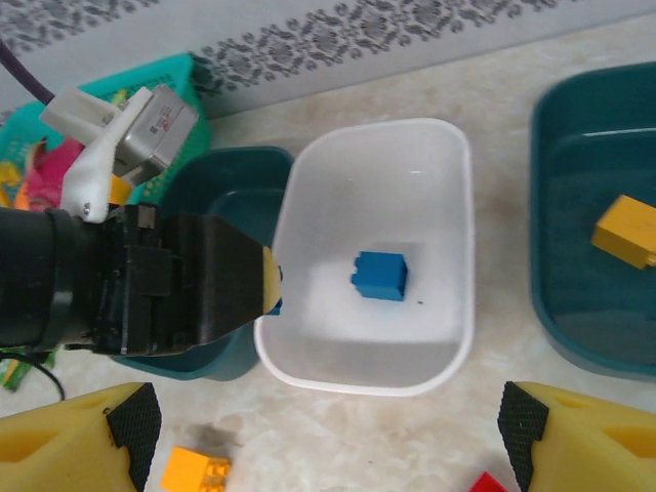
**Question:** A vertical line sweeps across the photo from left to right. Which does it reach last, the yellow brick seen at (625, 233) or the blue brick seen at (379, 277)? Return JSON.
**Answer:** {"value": "the yellow brick"}

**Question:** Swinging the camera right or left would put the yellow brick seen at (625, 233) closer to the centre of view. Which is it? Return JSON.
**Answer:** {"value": "right"}

